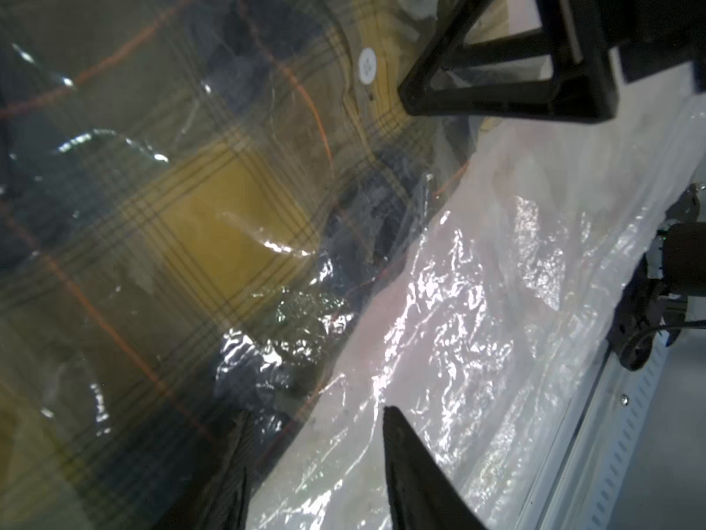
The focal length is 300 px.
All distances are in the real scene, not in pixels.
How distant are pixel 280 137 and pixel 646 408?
420 millimetres

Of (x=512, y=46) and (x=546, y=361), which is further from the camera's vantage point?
(x=546, y=361)

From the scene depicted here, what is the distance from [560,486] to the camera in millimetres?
261

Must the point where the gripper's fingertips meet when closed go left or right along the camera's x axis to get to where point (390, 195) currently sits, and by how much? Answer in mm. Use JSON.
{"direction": "right", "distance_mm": 28}

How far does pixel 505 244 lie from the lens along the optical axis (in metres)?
0.224

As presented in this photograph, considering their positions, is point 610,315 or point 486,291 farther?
point 610,315

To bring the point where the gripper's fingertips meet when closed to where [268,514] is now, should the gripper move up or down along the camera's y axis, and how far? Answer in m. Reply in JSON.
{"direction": "down", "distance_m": 0.061}

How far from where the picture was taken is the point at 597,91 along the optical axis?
0.095m

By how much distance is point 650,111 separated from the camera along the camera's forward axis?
32.8 cm

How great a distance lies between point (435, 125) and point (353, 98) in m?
0.061

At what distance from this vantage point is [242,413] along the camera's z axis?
0.087 metres

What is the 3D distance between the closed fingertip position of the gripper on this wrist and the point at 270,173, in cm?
8.1

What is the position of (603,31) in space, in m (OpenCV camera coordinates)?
(0.069, -0.061, 0.090)

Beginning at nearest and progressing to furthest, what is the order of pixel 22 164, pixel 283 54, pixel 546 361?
pixel 22 164, pixel 283 54, pixel 546 361

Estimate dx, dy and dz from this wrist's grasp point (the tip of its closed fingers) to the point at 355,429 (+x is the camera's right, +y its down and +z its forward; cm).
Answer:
(1.2, 3.4, 6.7)

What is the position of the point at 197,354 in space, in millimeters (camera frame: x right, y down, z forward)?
(-55, 29, 99)

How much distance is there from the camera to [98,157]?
0.237 ft

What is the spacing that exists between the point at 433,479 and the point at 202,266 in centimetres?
8.5

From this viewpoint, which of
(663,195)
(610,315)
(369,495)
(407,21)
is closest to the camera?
(407,21)

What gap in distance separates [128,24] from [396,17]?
0.352 ft

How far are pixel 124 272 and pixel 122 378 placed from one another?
32mm

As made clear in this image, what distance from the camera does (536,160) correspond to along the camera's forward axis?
9.41 inches

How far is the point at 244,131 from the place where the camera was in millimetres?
93

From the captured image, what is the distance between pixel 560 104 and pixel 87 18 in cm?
14.0

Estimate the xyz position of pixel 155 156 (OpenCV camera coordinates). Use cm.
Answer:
(-5.8, -3.0, 8.0)

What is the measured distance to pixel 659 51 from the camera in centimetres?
9.9

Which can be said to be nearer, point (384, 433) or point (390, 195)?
point (384, 433)
